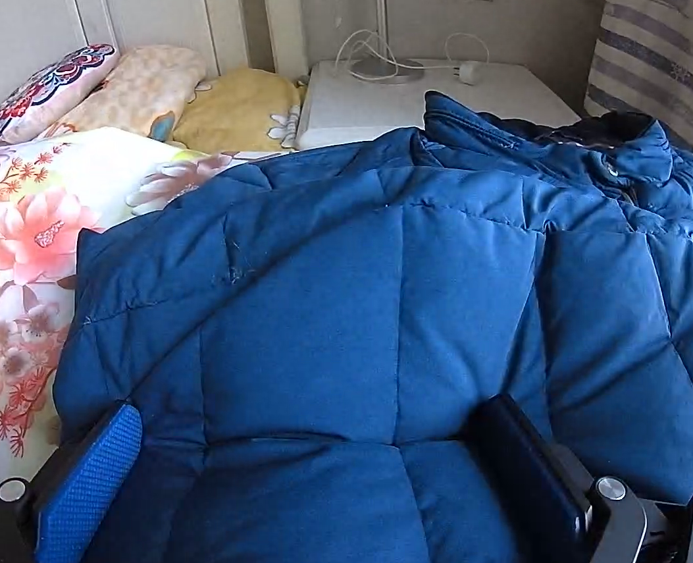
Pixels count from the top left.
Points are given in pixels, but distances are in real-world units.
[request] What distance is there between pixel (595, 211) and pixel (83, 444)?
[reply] I get 175 millimeters.
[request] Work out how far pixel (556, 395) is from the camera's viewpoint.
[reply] About 107 millimeters from the camera.
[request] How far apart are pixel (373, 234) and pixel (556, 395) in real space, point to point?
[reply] 73 millimeters
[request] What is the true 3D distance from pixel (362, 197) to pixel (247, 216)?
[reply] I'd say 38 millimeters.
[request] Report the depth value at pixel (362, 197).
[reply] Depth: 130 millimeters.
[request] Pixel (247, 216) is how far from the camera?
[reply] I'd say 131 millimeters.
